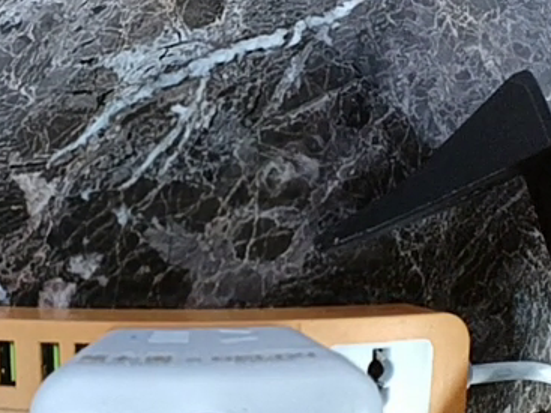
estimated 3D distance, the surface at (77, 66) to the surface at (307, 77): 0.079 m
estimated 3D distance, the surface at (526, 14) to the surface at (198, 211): 0.174 m
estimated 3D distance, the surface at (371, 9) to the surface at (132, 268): 0.130 m
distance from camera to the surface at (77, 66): 0.160 m
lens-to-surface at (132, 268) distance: 0.157 m
